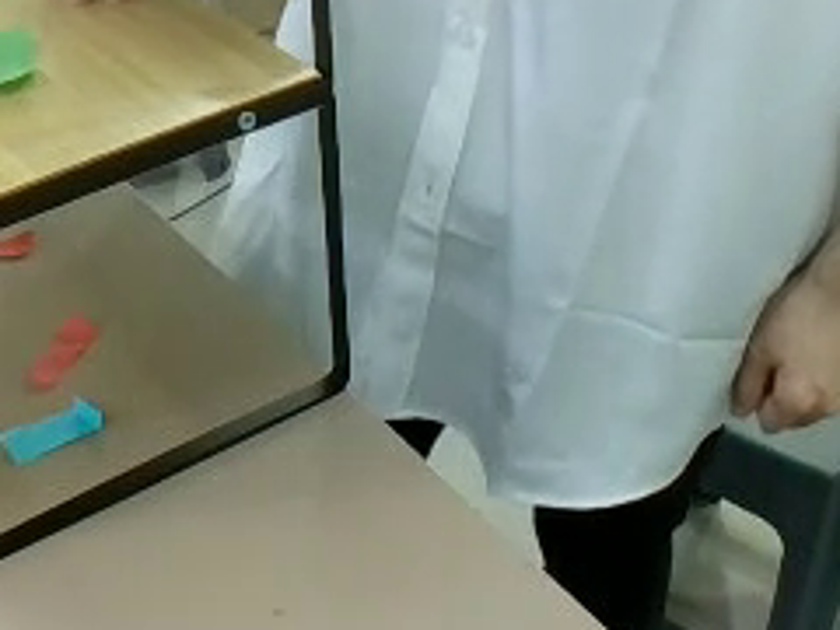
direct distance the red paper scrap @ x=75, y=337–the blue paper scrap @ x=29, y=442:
78 millimeters
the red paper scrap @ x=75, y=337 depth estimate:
624 millimeters
